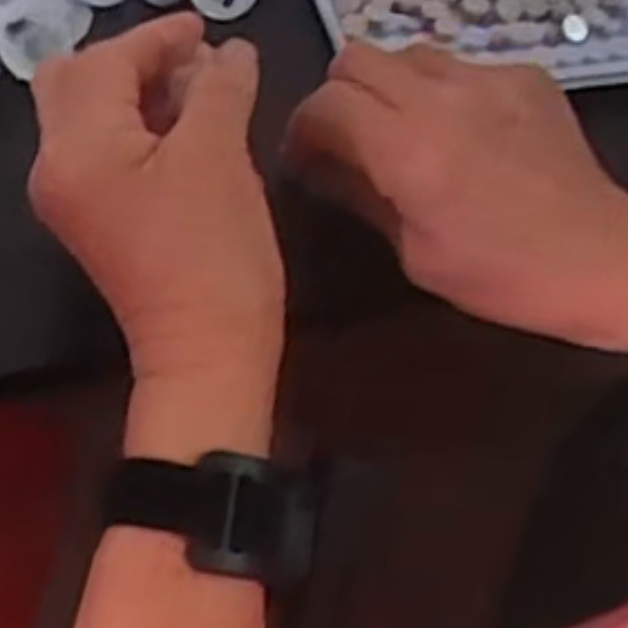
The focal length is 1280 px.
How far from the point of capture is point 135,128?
400 mm

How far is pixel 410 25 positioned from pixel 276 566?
0.807 feet

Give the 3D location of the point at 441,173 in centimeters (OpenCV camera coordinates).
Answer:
(4.2, -4.6, 42.9)

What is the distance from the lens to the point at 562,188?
43.6 centimetres

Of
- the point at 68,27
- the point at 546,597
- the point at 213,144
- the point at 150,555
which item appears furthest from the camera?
the point at 546,597

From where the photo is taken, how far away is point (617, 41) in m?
0.552

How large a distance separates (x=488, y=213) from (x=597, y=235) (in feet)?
0.122

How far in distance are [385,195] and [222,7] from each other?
15.8 cm

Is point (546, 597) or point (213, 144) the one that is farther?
point (546, 597)

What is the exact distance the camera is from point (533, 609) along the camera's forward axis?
832 millimetres

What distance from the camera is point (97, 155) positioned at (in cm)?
39.0

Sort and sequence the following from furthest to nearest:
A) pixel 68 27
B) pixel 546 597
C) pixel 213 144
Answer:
pixel 546 597 → pixel 68 27 → pixel 213 144

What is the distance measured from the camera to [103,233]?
387 mm

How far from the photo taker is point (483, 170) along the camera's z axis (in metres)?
0.431

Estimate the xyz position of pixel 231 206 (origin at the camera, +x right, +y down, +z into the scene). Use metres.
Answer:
(-0.026, -0.033, 0.397)

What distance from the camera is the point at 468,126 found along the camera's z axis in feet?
1.428

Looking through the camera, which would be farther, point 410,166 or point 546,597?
point 546,597

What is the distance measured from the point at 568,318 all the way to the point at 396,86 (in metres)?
0.098

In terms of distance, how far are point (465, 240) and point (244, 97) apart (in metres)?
0.086

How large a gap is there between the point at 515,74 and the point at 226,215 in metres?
0.123

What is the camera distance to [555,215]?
431mm

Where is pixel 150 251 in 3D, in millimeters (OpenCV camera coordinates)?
(-49, -19, 383)
